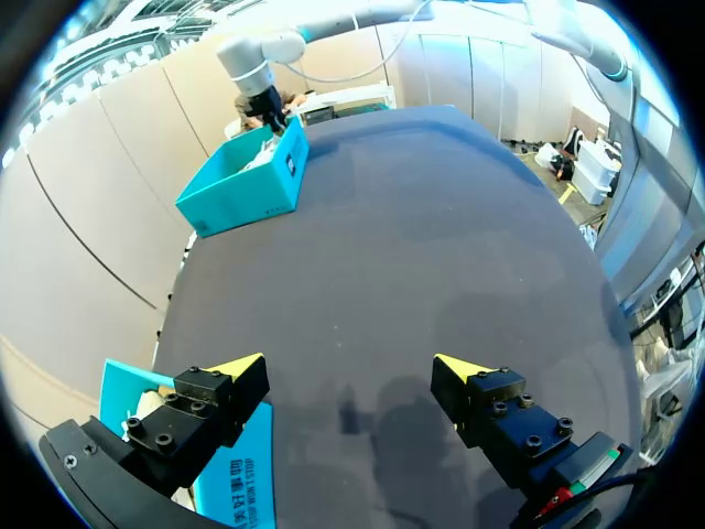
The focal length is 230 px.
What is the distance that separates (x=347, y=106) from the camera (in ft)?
6.01

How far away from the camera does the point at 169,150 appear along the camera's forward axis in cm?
144.2

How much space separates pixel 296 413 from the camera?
0.27 m

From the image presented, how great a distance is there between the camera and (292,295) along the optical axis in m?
0.38

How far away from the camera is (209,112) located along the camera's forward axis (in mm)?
1641

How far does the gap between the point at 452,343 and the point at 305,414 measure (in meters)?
0.22

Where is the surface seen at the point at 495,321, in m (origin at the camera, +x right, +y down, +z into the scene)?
(0.206, 0.073, 0.281)

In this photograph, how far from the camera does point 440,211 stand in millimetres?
427

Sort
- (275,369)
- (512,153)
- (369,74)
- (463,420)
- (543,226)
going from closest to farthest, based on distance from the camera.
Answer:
(463,420), (275,369), (543,226), (512,153), (369,74)

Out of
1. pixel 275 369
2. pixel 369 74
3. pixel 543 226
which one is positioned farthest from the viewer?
pixel 369 74

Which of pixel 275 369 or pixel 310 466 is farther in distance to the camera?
pixel 275 369

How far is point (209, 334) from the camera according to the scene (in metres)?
0.37

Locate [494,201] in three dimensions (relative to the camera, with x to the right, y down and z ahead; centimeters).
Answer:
(30.7, -14.7, 41.5)

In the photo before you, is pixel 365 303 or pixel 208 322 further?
pixel 208 322

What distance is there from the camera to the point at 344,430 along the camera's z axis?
244mm

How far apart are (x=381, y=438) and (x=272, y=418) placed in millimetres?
152

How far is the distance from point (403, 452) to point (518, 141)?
9.549ft

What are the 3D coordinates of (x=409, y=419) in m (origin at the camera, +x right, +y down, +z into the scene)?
(0.072, 0.182, 0.237)

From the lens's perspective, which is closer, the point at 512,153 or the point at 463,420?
the point at 463,420

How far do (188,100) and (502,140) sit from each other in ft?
10.86

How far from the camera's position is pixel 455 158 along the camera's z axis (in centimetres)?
53.3

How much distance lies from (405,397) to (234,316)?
31.8 cm

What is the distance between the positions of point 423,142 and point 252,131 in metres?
0.57
